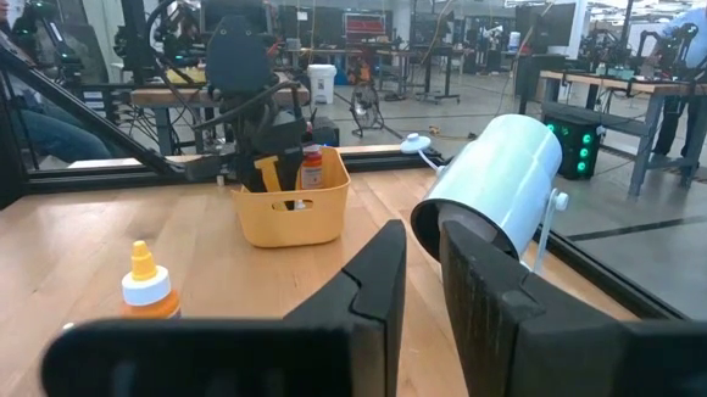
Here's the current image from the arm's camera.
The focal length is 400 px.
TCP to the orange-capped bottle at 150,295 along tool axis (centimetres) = 11.2
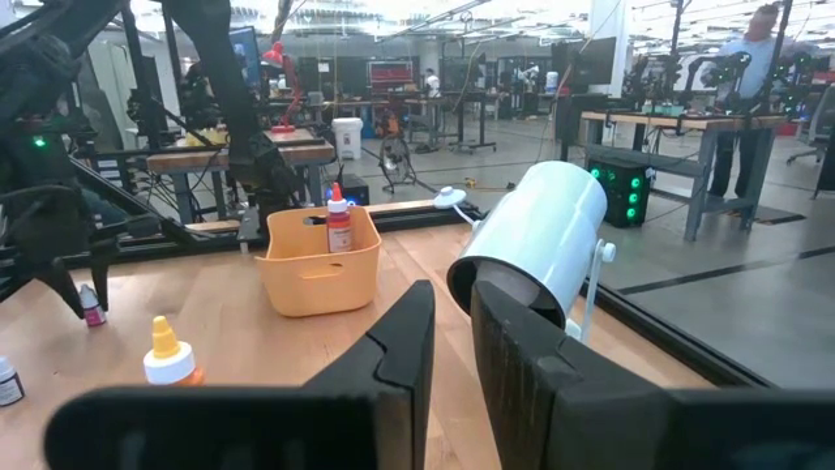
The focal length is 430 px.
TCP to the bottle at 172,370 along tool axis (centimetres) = 11.3
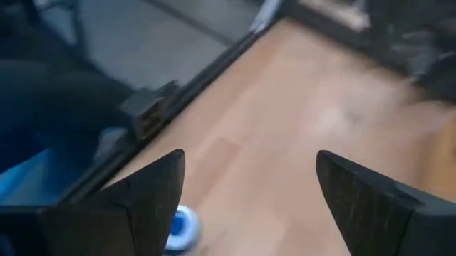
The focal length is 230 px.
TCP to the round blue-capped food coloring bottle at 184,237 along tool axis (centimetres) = 1.8
